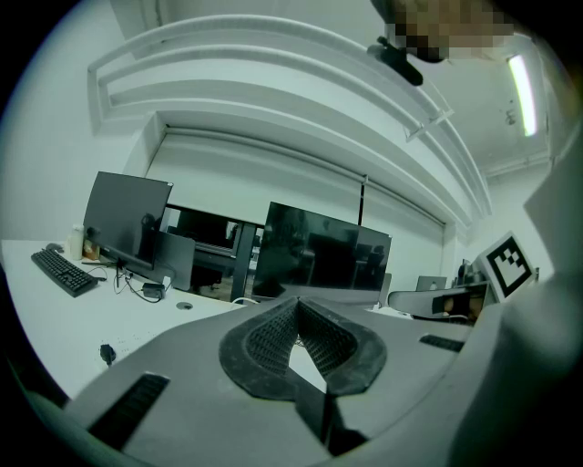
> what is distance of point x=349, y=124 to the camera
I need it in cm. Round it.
Somewhere near 79 centimeters.
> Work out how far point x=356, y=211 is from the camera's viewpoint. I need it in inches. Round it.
It's about 42 inches away.
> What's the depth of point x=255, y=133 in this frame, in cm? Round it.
Maybe 82 centimeters.
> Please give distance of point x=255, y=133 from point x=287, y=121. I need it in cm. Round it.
Approximately 24 centimeters.
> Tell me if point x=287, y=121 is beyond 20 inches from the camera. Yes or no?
Yes
